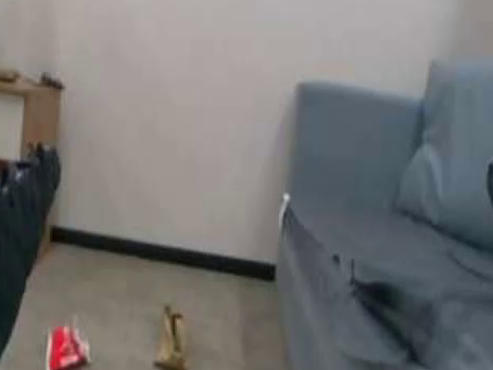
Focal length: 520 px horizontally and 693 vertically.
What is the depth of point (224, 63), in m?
1.91
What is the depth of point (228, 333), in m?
1.52
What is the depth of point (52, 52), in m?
1.89
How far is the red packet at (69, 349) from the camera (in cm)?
126.3
